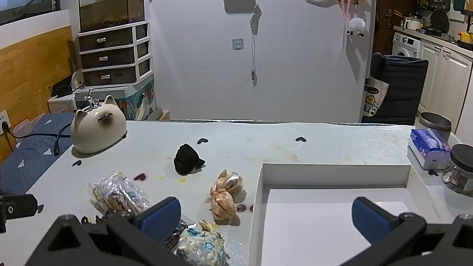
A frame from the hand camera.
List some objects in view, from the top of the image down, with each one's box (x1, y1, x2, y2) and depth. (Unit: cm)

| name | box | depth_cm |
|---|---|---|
| white drawer unit | [78, 21, 152, 87] | 105.0 |
| white washing machine | [392, 32, 421, 58] | 271.0 |
| black chair | [362, 53, 428, 125] | 134.5 |
| white cat-shaped container | [70, 95, 126, 154] | 58.3 |
| purple tissue pack | [409, 129, 451, 170] | 54.2 |
| peach satin scrunchie | [207, 170, 243, 221] | 47.7 |
| clear plastic bag | [90, 172, 150, 214] | 42.1 |

